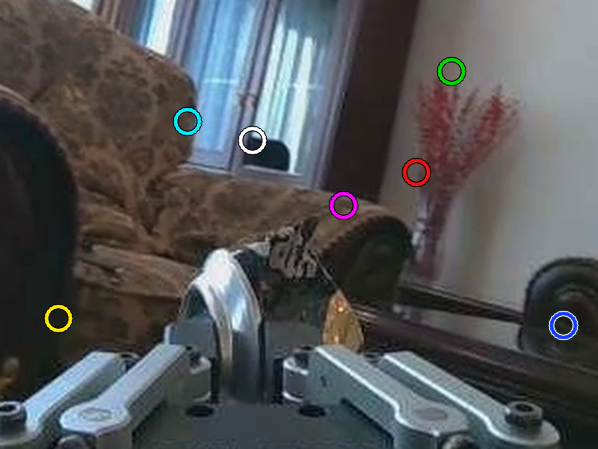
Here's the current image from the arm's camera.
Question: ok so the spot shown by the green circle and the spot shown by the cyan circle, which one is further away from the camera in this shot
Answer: the spot shown by the green circle

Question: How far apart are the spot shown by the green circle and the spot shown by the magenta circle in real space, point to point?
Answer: My estimate is 1.76m.

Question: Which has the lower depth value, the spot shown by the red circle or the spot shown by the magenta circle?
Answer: Looks like the spot shown by the magenta circle.

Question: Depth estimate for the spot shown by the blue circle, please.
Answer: 1.92m from the camera.

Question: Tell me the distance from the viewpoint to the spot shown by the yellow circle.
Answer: It's roughly 1.11m from the lens.

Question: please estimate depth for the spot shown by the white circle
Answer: Roughly 3.37m from the viewpoint.

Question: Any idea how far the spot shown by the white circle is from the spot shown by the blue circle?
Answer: Best guess: 1.77m.

